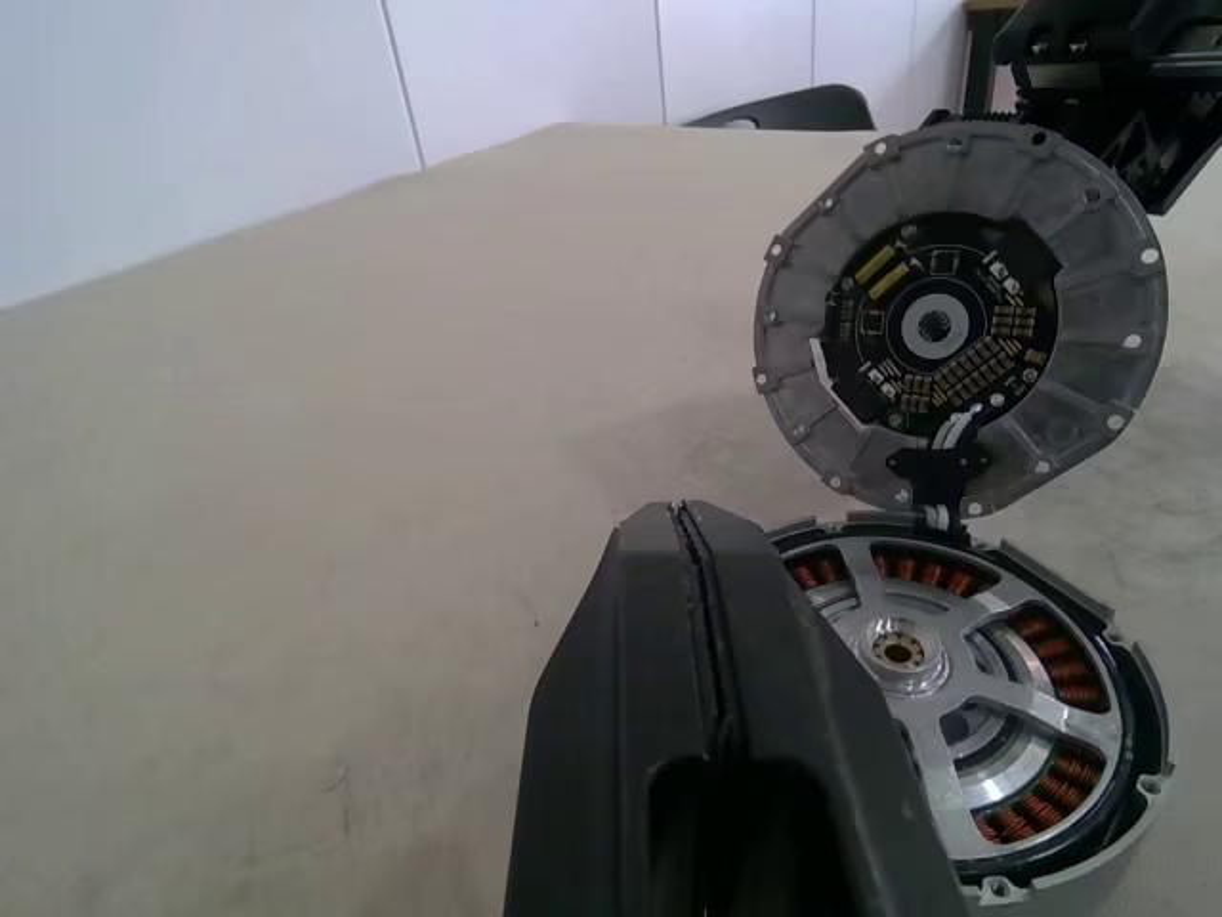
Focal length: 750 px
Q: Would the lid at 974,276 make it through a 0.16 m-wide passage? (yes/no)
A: Yes
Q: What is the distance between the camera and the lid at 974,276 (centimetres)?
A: It's roughly 16.5 cm from the lens.
